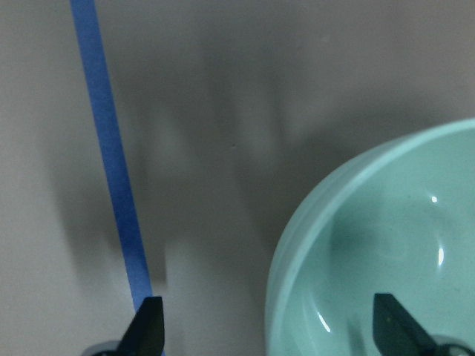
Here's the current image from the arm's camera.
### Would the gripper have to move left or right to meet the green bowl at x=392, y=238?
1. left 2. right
2

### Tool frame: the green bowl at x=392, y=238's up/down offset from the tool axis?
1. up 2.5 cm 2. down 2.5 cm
1

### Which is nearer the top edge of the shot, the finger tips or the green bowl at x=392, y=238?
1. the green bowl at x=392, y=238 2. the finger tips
1

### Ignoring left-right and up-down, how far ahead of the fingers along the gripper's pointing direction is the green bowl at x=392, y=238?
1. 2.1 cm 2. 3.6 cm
1

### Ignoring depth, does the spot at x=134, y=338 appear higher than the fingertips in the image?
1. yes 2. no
2

